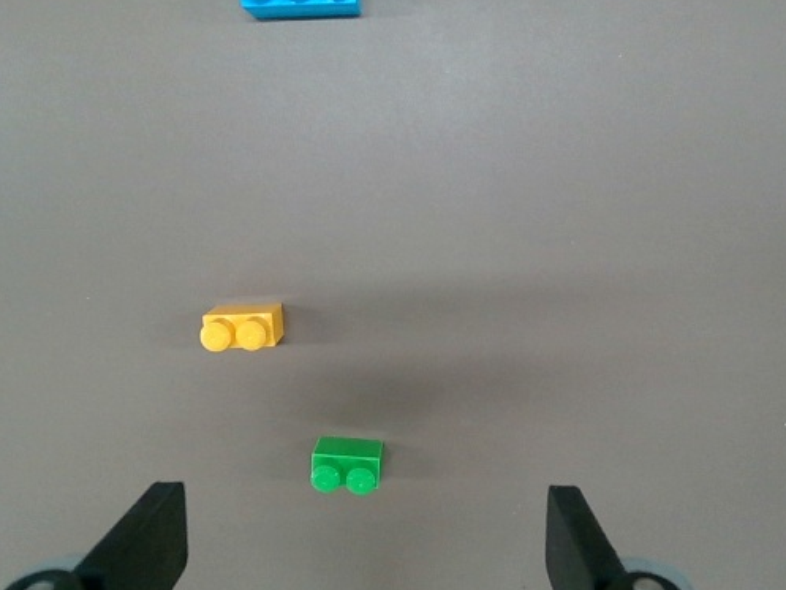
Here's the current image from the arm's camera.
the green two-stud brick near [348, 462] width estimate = 4.4 centimeters
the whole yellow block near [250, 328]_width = 3.8 centimeters
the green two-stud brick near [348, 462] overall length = 6.3 centimeters
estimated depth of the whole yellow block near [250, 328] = 52.6 centimeters
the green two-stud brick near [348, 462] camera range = 56.3 centimeters
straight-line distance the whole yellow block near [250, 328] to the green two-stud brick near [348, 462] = 15.5 centimeters
